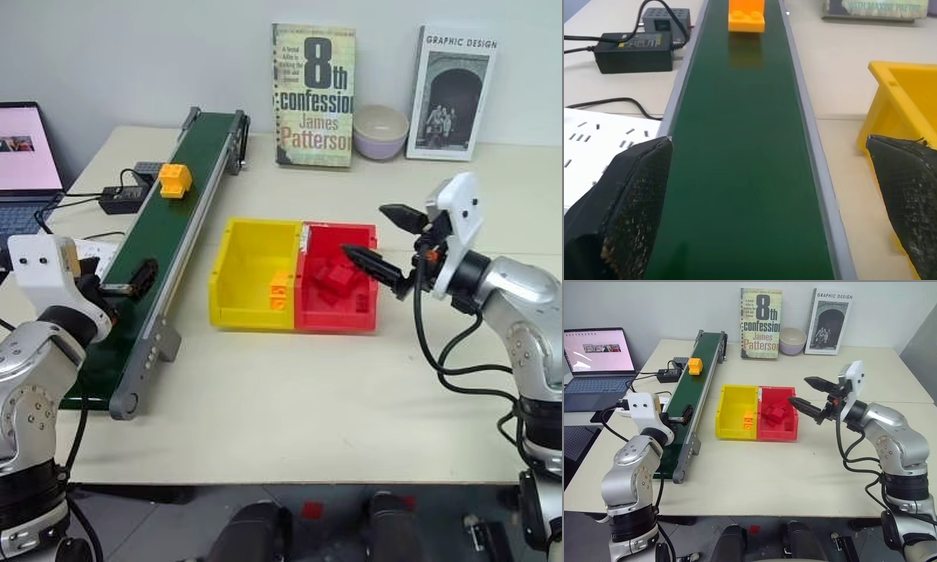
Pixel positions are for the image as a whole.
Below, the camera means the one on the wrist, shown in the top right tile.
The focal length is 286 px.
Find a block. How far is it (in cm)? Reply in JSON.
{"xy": [746, 6], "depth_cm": 27.4}
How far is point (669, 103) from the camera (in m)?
0.197
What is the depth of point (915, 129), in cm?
16.6
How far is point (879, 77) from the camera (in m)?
0.213
